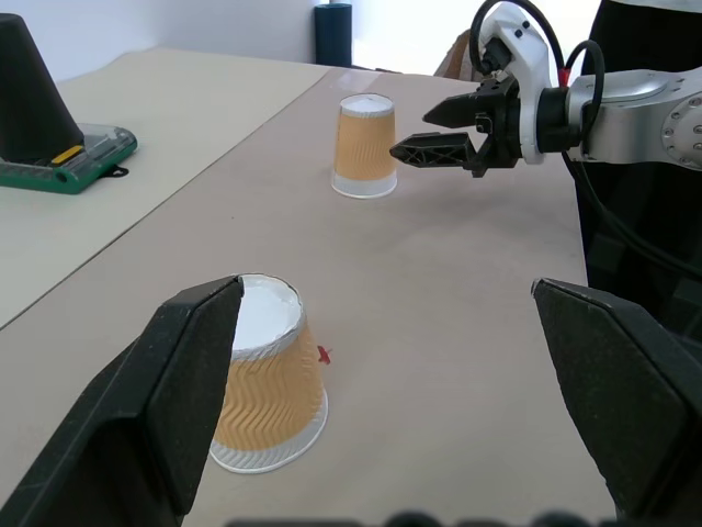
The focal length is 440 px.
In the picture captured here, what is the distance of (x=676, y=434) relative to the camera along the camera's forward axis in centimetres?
6.0

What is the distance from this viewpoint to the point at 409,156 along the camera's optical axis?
0.398 meters

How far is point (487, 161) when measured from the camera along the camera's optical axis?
363mm

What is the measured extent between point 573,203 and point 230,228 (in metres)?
0.328

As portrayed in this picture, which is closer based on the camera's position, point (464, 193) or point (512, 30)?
point (512, 30)

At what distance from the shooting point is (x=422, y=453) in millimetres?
227

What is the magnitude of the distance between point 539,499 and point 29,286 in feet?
1.207

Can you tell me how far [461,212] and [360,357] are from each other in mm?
197

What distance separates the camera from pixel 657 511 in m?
0.065

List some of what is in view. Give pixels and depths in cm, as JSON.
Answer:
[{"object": "cup", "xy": [270, 378], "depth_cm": 18.5}]

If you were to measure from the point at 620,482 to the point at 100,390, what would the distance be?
0.083m

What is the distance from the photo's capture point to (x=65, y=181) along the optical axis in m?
0.430

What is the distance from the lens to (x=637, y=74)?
12.33 inches

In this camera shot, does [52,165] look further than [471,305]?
Yes

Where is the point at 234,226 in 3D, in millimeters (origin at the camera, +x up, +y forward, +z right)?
(32, 389, -105)

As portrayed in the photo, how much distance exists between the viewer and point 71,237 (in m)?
0.374

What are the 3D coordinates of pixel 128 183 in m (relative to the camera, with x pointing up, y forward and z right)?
(0.082, 0.452, -0.233)
